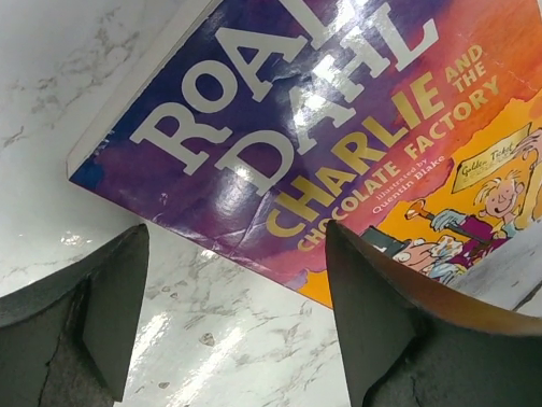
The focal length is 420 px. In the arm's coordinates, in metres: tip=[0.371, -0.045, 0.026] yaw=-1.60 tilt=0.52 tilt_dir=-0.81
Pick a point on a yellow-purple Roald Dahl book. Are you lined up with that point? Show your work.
Yellow-purple Roald Dahl book: pixel (361, 81)
Spot straight below the gripper: (232, 230)
Gap right in the picture ≈ 0.037 m
Gap up in the picture ≈ 0.054 m
Picture right, in the arm's axes = (cos(yaw), sin(yaw)) = (cos(-1.60), sin(-1.60)) = (-0.029, -1.000)
Picture up, in the arm's axes = (-sin(yaw), cos(yaw)) = (1.000, -0.029)
Move = gap right × picture right + gap up × picture up = 0.037 × (-0.029, -1.000) + 0.054 × (1.000, -0.029) = (0.053, -0.039) m
Goal = tip + move = (0.371, -0.045) + (0.053, -0.039) = (0.424, -0.084) m
Distance to move = √(0.053² + (-0.039)²) = 0.066 m
Lined up (within 0.02 m)? 0.066 ≥ 0.02, so no
